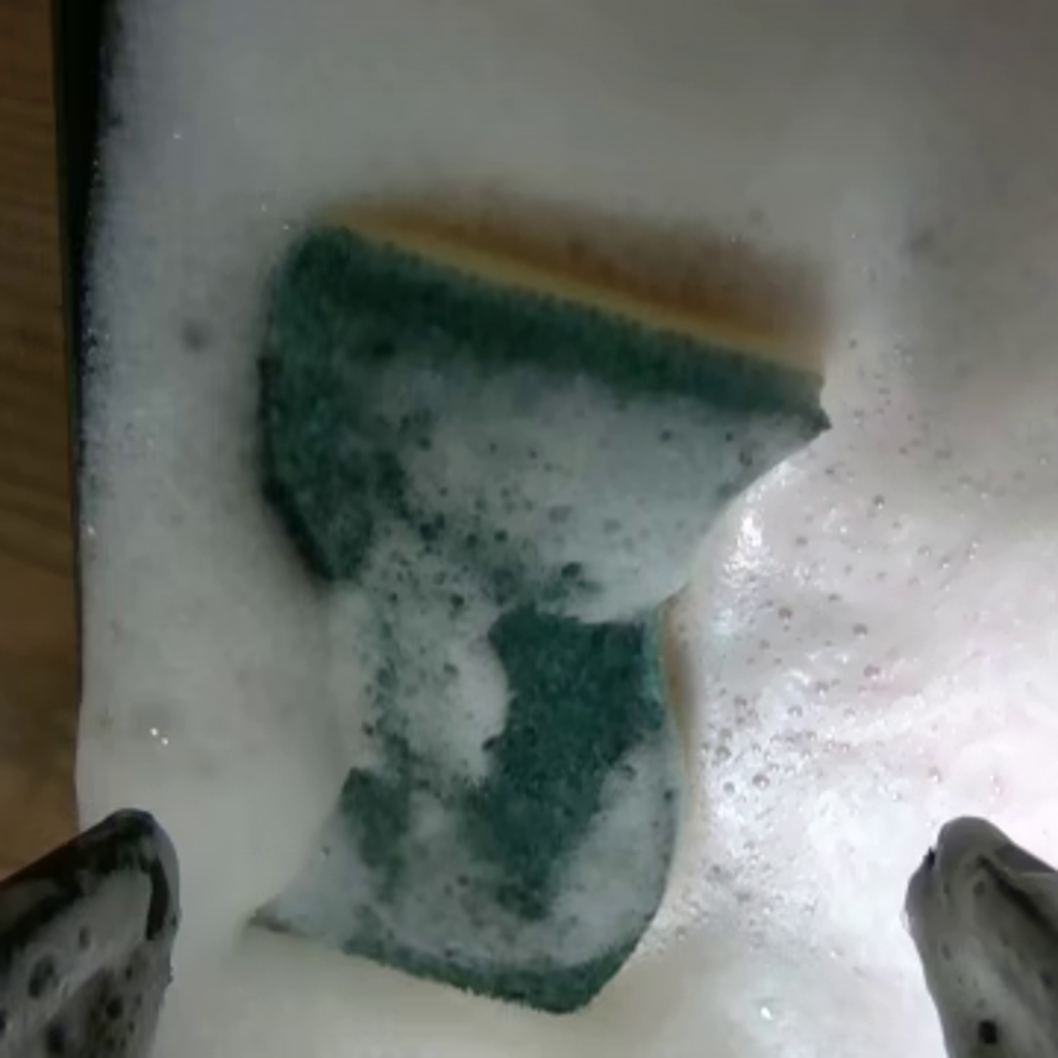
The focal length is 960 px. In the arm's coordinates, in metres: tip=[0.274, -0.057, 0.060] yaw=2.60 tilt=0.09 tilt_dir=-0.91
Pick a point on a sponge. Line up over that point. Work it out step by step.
Sponge: at (512, 648)
Where the gripper would land: (574, 580)
Offset right in the image: about -0.009 m
Offset up in the image: about -0.012 m
Image right, in the arm's axes = (cos(yaw), sin(yaw)) = (cos(2.60), sin(2.60)) = (-0.857, 0.516)
Image up, in the arm's axes = (-sin(yaw), cos(yaw)) = (-0.516, -0.857)
Move = offset right * image right + offset up * image up = -0.009 * (-0.857, 0.516) + (-0.012) * (-0.516, -0.857) = (0.014, 0.006) m
New position = tip + move = (0.274, -0.057) + (0.014, 0.006) = (0.288, -0.051) m
Length of the move = sqrt(0.014^2 + 0.006^2) = 0.015 m
Lined up already (within 0.02 m)? 0.015 < 0.02, so yes
